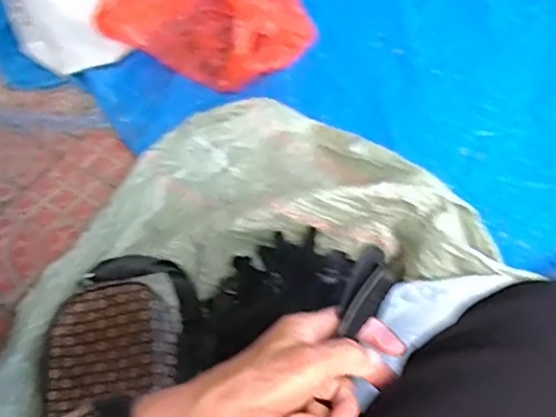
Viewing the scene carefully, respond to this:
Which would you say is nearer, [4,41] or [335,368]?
[335,368]

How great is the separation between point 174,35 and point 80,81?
173 millimetres

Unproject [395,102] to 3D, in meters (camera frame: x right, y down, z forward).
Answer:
(0.201, -0.174, 1.111)

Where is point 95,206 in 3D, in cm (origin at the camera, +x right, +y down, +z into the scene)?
(-27.2, 0.2, 98.4)

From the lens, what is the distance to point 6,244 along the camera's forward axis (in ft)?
3.060

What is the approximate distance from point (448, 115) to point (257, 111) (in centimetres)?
32.1

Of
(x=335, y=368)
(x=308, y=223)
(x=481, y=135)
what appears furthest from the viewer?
(x=481, y=135)

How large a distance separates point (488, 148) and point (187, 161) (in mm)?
481

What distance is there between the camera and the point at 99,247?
87.0 cm

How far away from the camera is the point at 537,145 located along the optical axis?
1057 mm

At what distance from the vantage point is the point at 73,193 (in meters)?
0.991

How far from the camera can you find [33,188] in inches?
39.05

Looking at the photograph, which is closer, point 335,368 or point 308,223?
point 335,368

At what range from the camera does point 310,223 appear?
84.5cm

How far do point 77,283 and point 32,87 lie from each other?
43.0 cm

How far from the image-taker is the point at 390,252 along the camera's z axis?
865 mm

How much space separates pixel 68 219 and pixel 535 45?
0.870 meters

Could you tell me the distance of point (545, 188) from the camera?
100.9 centimetres

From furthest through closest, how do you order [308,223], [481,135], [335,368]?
[481,135], [308,223], [335,368]

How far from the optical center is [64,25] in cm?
109.7

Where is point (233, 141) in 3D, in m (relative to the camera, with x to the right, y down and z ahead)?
(-0.068, -0.100, 1.024)

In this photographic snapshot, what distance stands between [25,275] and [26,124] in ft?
0.949

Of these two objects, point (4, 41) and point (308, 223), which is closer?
point (308, 223)
